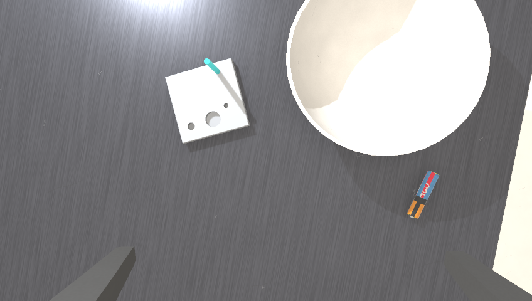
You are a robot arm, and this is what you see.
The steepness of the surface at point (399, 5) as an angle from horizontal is 48 deg.
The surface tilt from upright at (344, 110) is 52 deg.
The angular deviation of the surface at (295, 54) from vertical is 21 deg.
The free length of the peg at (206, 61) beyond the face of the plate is 41 mm.
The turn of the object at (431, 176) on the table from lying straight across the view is 65 deg.
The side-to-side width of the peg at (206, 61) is 5 mm.
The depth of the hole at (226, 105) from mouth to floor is 8 mm.
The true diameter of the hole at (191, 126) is 7 mm.
